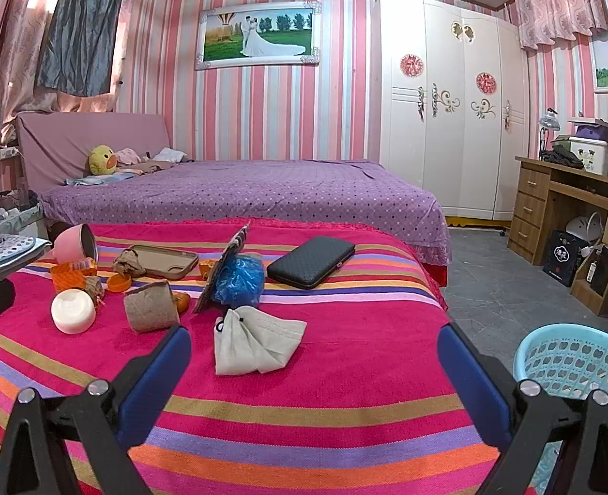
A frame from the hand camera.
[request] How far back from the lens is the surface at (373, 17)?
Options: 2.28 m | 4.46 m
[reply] 2.28 m
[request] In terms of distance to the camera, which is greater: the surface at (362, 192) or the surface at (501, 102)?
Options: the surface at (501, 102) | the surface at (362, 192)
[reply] the surface at (501, 102)
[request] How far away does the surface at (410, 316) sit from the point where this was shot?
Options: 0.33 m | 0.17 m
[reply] 0.33 m
